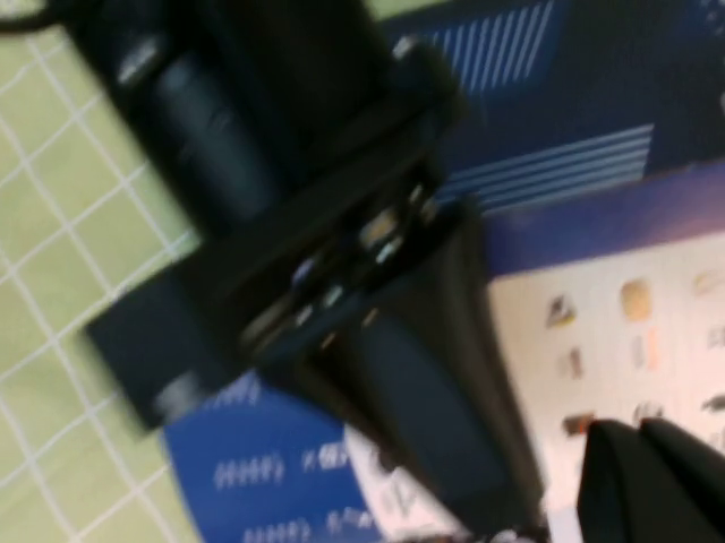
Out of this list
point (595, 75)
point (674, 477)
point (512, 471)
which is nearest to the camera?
point (674, 477)

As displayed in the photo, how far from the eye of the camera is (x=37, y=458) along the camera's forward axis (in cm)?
35.2

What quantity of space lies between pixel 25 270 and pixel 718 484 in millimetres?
372

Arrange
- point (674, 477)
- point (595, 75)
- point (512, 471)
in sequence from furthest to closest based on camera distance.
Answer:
point (595, 75), point (512, 471), point (674, 477)

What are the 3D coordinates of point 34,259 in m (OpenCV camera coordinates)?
(-0.177, -0.017, 0.378)

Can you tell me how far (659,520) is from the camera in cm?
8.2

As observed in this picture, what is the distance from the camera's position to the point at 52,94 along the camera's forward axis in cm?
40.0

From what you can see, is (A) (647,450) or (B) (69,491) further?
(B) (69,491)

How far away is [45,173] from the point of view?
0.389m

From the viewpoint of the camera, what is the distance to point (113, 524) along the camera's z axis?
1.106ft

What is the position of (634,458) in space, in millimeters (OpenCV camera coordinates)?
(38, 23, 93)

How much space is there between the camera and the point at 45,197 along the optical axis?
385 millimetres

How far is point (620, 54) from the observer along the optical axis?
0.976 feet

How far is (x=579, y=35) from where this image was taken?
30.3 cm

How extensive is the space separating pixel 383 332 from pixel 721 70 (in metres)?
0.224

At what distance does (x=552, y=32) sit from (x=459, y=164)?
0.075 meters

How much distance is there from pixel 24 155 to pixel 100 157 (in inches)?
1.82

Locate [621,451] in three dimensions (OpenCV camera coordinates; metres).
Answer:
(0.036, 0.022, 0.095)

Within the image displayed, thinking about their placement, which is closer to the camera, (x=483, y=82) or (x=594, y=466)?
(x=594, y=466)

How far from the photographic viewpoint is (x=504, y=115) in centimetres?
29.9

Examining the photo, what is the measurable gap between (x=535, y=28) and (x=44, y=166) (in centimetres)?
27.4

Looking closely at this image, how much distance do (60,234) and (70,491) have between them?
0.138 meters
